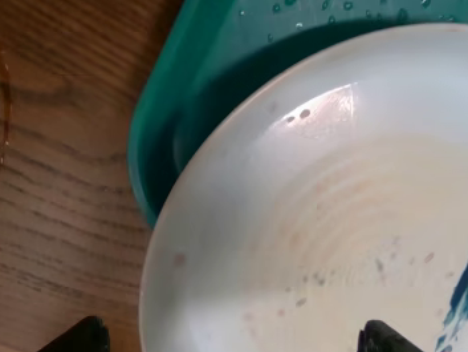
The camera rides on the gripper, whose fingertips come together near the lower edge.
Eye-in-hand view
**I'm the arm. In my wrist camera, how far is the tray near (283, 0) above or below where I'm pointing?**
up by 2.6 inches

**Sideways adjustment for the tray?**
right by 0.6 inches

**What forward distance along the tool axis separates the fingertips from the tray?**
approximately 3.1 inches

